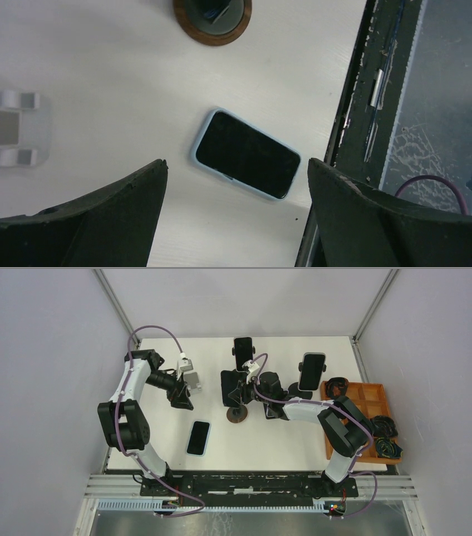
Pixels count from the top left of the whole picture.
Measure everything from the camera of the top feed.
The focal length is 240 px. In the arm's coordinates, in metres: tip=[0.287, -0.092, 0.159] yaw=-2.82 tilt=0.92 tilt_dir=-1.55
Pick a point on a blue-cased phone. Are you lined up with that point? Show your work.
Blue-cased phone: pixel (245, 154)
Spot straight below the gripper: (192, 148)
Offset right in the image ≈ 0.068 m
Offset up in the image ≈ -0.010 m
Image right, in the arm's axes = (cos(yaw), sin(yaw)) = (cos(-2.82), sin(-2.82)) = (-0.949, -0.316)
Image up, in the arm's axes = (-sin(yaw), cos(yaw)) = (0.316, -0.949)
Move = offset right · image right + offset up · image up = 0.068 · (-0.949, -0.316) + (-0.010) · (0.316, -0.949) = (-0.068, -0.012) m
Target = tip + move = (0.287, -0.092) + (-0.068, -0.012) = (0.219, -0.104) m
Length of the move = √((-0.068)² + (-0.012)²) = 0.069 m
Lined up (within 0.02 m)? 0.069 ≥ 0.02, so no
